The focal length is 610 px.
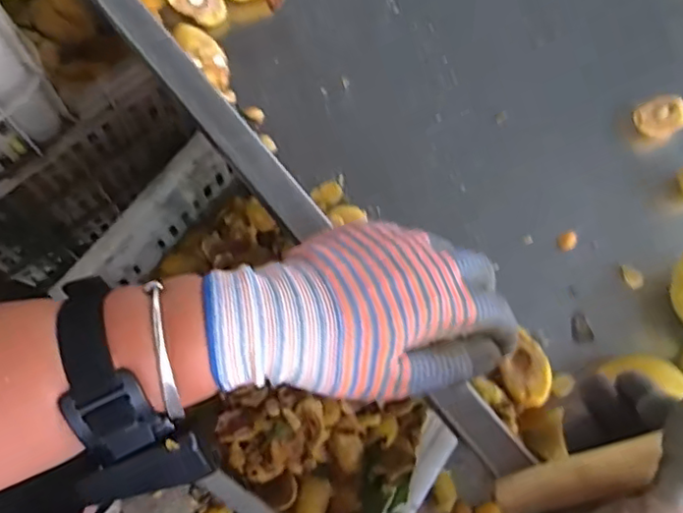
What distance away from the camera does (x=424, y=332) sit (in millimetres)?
301

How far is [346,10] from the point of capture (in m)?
0.47

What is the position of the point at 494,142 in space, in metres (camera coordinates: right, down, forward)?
(0.110, -0.081, 0.445)

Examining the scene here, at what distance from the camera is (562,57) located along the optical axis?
0.47 metres

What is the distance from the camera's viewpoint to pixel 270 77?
0.45 meters

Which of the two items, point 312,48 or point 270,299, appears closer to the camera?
point 270,299

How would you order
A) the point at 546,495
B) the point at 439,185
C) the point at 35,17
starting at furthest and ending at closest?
the point at 35,17
the point at 439,185
the point at 546,495

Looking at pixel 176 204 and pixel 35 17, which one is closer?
pixel 176 204

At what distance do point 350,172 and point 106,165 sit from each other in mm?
378

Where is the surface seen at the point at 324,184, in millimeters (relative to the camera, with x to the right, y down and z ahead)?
(-12, -49, 420)

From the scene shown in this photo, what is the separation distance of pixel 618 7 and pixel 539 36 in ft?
0.23

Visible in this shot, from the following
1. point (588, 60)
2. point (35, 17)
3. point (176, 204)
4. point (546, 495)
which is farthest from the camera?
point (35, 17)

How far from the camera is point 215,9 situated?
46.0 centimetres

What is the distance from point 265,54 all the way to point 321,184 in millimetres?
114

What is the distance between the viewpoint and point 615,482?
274 millimetres

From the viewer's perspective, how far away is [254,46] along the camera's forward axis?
0.46 metres

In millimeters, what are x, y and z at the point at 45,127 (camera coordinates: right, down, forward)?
(-263, -114, 544)

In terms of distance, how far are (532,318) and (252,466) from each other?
25.7 centimetres

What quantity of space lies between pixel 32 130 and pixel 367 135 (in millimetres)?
304

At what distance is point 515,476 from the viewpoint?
0.29 m

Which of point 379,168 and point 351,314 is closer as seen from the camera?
point 351,314

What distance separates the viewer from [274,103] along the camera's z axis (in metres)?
0.44

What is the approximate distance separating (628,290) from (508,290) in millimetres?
79
